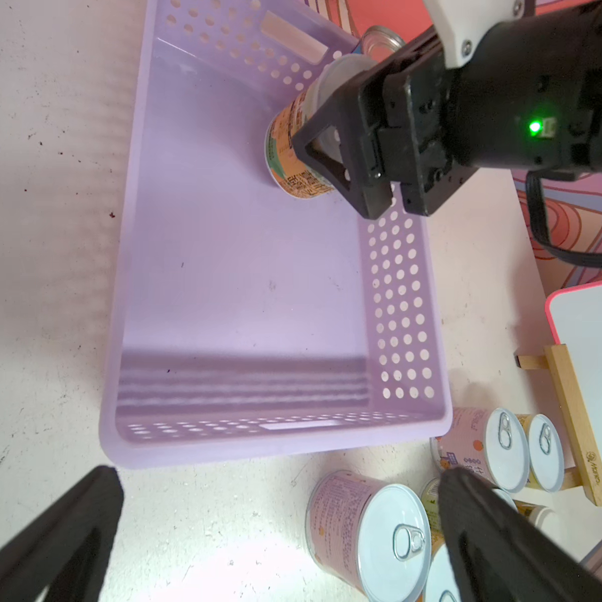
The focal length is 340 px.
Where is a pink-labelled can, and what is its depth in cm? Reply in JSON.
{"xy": [368, 542], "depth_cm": 23.2}
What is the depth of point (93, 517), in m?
0.084
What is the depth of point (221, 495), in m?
0.246
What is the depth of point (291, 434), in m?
0.195
